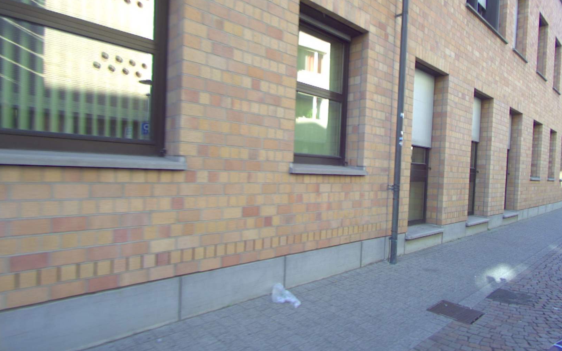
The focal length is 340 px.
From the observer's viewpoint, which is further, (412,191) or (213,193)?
(412,191)

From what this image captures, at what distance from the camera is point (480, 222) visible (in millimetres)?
8838

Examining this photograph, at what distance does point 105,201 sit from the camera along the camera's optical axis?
113 inches

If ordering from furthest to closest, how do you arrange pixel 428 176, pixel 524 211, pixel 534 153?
pixel 534 153
pixel 524 211
pixel 428 176

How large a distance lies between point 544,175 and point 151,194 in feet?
50.4

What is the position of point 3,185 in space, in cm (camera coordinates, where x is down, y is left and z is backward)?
(7, 192, -243)

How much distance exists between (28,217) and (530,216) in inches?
563

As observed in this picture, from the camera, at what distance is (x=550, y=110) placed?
537 inches

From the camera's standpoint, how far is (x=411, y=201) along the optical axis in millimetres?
7407

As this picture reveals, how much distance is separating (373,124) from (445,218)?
3.35 metres

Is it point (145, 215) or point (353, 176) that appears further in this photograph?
point (353, 176)

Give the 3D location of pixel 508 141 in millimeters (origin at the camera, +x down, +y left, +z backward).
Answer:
(-1067, -7358, -10968)

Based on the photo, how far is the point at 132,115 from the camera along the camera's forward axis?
340cm

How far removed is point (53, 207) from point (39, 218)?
0.11m

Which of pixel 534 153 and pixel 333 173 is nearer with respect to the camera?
pixel 333 173

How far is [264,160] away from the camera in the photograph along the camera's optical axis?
396 centimetres

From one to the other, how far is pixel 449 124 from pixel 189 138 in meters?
6.04

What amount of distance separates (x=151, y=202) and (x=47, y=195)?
2.58 feet

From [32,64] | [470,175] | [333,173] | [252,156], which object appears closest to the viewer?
[32,64]

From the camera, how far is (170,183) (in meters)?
3.23

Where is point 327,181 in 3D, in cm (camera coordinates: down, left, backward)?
(8, -64, -470)

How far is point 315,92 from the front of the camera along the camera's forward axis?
4.96 metres

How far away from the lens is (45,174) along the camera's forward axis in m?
2.61
